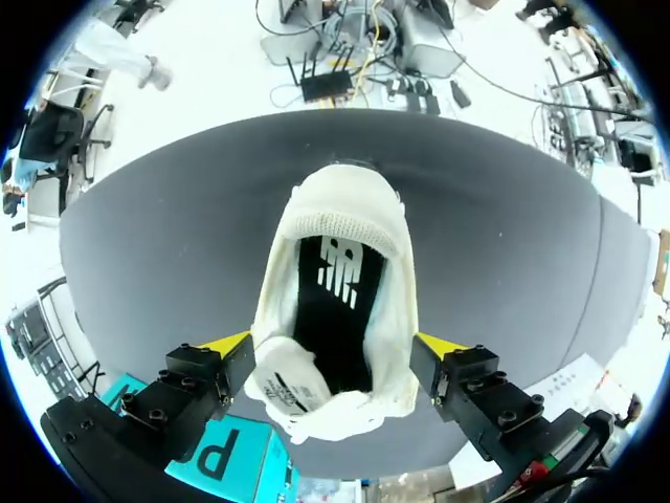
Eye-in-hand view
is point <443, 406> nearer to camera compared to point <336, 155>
Yes.

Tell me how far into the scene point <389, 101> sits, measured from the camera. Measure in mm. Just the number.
683

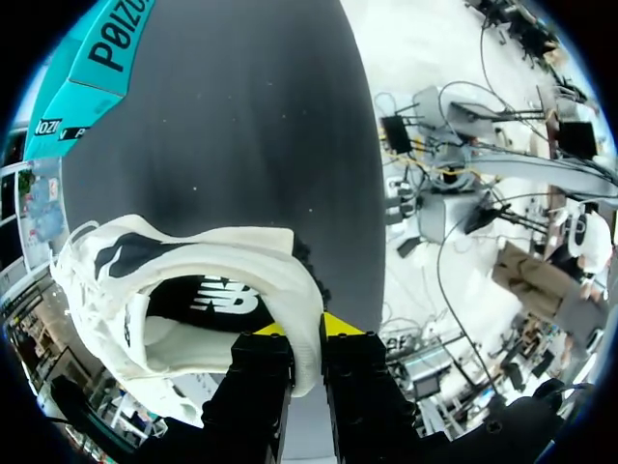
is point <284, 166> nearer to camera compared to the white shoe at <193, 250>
No.

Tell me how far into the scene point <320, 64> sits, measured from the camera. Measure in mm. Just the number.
214

